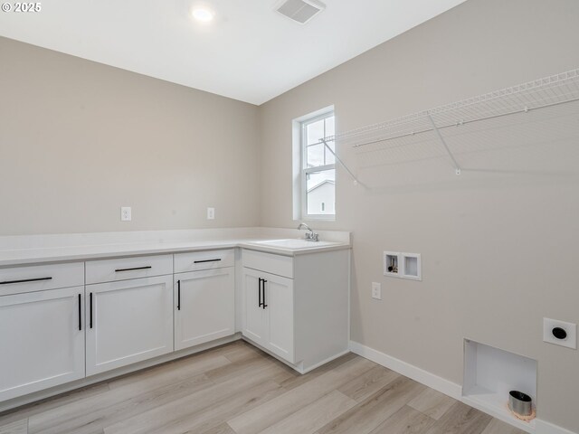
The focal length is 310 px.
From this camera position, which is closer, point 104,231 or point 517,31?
point 517,31

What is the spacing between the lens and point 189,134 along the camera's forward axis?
2.96 m

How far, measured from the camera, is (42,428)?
1.59m

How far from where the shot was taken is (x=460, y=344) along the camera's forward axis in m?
1.82

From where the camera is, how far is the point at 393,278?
2166 mm

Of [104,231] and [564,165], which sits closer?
[564,165]

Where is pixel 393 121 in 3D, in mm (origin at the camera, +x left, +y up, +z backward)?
(-710, 648, -2082)

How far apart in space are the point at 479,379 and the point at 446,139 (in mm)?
1461

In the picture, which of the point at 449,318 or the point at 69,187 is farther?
the point at 69,187

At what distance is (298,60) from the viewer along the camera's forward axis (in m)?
2.45

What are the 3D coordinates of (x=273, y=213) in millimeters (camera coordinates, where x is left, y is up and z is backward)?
(170, 34, -3295)

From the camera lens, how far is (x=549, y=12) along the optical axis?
1.49 m

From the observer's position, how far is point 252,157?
3443mm

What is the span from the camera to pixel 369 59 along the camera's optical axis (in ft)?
7.59

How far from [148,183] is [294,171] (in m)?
1.35

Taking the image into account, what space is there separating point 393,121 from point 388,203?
565 mm

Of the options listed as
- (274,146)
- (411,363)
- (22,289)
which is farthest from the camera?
(274,146)

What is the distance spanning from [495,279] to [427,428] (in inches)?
33.8

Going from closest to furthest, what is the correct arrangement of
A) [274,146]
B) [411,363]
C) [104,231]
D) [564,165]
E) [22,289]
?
[564,165], [22,289], [411,363], [104,231], [274,146]

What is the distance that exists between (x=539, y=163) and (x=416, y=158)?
0.65m

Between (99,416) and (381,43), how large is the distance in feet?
9.70

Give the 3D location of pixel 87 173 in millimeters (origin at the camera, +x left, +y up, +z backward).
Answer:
(1589, 345, -2410)

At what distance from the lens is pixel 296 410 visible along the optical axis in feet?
5.68
